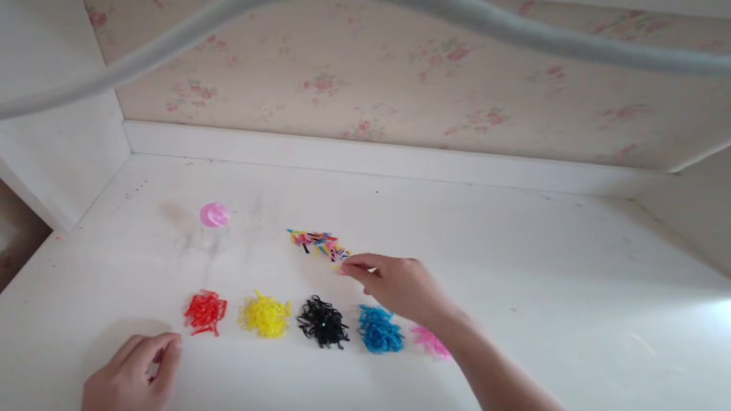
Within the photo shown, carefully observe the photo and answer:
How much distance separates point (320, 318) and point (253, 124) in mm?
472

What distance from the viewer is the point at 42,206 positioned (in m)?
0.295

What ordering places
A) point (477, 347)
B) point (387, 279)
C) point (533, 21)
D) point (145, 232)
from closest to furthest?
point (477, 347) → point (387, 279) → point (145, 232) → point (533, 21)

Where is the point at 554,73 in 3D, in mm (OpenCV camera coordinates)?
(285, -284, 615)

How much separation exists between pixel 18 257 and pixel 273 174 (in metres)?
0.515

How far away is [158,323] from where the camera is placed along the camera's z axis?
0.328 m

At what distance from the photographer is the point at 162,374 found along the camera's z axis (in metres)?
0.259

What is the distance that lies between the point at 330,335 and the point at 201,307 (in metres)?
0.175

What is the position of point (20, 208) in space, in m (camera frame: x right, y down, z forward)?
(-0.571, 0.009, 0.345)

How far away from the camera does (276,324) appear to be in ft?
1.224

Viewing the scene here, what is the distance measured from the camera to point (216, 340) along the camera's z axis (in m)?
0.341

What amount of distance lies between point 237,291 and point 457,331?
0.267 metres

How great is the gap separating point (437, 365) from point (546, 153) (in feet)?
2.165

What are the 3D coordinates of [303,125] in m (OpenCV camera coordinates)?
(-0.124, -0.211, 0.589)

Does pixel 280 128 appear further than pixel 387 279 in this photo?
Yes

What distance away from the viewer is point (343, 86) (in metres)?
0.534

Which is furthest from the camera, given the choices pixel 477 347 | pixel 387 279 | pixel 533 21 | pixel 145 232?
pixel 533 21

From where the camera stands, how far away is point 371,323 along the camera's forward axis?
1.429ft

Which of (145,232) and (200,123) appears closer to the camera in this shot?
(145,232)

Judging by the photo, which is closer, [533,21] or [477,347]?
[477,347]

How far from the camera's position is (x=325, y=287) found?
18.04 inches

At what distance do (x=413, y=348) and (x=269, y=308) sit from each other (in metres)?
0.196

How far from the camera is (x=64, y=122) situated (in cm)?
30.5
